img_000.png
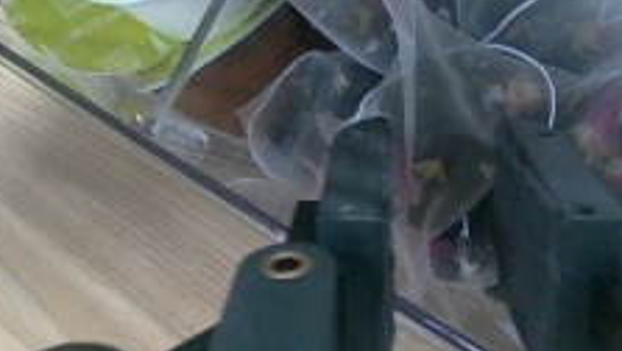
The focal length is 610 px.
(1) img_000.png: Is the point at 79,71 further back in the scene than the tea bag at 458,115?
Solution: Yes
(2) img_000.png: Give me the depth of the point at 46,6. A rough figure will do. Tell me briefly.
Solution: The scene depth at the point at 46,6 is 6 inches.
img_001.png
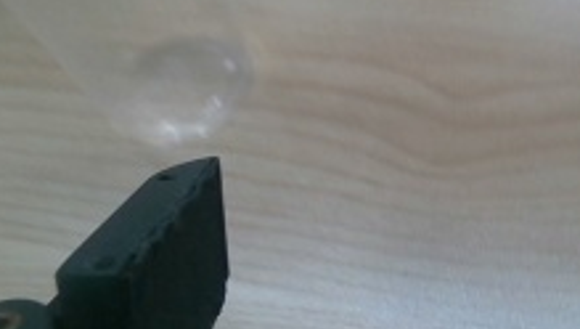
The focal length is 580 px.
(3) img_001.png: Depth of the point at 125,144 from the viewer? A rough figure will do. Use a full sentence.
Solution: The camera sees the point at 125,144 at a depth of 8 inches.
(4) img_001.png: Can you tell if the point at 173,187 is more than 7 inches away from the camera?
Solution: No
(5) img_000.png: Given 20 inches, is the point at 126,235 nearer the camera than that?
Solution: Yes
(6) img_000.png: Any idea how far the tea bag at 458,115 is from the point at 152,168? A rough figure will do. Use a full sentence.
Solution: A string stretched from the tea bag at 458,115 to the point at 152,168 would measure 6 inches.
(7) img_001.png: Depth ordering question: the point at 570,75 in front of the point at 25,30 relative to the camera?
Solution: Yes
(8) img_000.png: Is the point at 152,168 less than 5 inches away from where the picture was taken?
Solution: No
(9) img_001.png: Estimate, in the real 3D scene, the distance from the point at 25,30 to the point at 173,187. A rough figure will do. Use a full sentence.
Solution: As the crow flies, the point at 25,30 to the point at 173,187 is 7 inches.
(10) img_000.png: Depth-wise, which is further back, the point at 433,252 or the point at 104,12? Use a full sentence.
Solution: For the point at 433,252 versus the point at 104,12, the deeper object is the point at 104,12.
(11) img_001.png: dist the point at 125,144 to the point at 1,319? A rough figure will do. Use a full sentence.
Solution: The distance from the point at 125,144 to the point at 1,319 is 5 inches.
